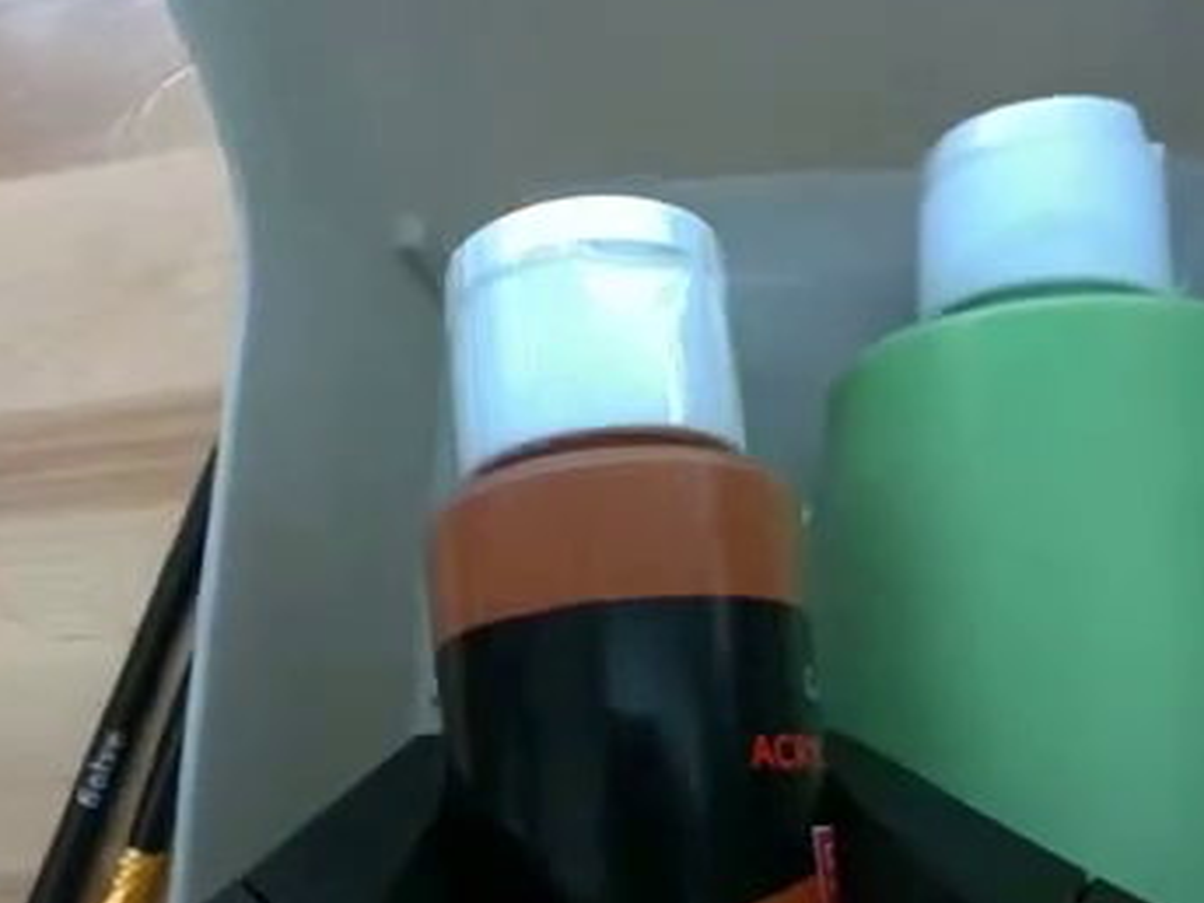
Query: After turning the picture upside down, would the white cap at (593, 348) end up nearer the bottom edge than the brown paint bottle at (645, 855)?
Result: yes
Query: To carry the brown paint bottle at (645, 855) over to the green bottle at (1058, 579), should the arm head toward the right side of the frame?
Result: yes
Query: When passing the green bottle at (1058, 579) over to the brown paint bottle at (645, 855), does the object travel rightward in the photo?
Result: no
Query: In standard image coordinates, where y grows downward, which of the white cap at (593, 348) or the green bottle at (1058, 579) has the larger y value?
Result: the green bottle
